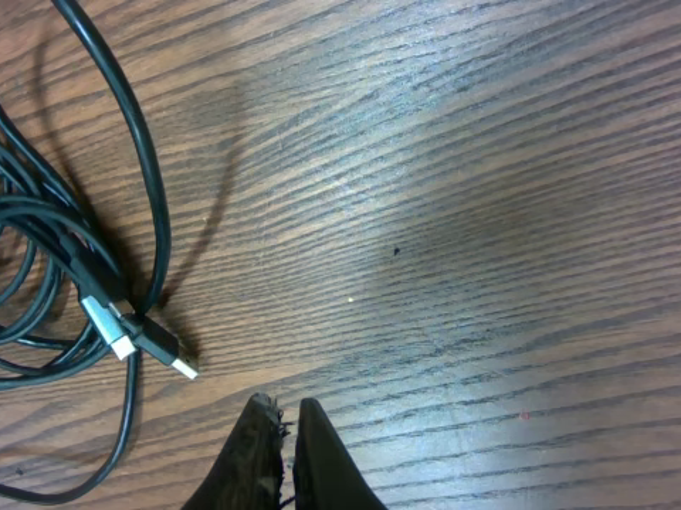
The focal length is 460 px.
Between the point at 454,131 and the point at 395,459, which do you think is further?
the point at 395,459

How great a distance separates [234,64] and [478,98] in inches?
3.25

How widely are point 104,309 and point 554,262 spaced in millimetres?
160

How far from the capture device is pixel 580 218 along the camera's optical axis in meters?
0.150

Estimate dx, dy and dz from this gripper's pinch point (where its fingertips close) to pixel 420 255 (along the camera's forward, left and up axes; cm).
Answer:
(6.8, -3.7, 3.4)

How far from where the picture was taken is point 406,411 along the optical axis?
0.179m

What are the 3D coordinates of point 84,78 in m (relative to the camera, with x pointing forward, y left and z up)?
(0.170, 0.101, 0.070)

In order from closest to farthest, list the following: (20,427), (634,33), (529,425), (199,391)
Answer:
(634,33), (529,425), (199,391), (20,427)

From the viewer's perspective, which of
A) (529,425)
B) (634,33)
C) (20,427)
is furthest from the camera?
(20,427)

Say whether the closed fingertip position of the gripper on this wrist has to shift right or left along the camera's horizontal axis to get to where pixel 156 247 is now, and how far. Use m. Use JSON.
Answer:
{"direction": "left", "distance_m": 0.060}

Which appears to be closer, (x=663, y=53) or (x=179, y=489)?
(x=663, y=53)

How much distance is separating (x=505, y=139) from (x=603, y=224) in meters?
0.040

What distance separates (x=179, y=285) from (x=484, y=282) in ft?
0.385

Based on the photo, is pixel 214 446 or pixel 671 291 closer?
pixel 671 291

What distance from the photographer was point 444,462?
18.1 cm

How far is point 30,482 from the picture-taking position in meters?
0.236

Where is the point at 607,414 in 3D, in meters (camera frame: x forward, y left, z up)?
(0.164, -0.090, -0.054)

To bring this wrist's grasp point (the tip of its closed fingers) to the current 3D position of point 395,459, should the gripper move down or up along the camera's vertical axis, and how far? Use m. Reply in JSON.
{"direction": "down", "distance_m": 0.047}

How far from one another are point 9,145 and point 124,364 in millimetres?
108

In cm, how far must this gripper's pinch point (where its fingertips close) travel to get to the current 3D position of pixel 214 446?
12.9

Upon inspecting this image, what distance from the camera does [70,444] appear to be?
0.222 metres

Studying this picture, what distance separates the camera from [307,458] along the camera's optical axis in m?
0.069

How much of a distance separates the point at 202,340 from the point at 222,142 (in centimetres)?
8.3

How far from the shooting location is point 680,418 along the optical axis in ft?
0.524

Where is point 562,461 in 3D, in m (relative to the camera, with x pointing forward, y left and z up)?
(0.171, -0.078, -0.074)

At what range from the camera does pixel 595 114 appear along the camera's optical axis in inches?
5.59

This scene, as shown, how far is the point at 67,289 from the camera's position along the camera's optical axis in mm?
196
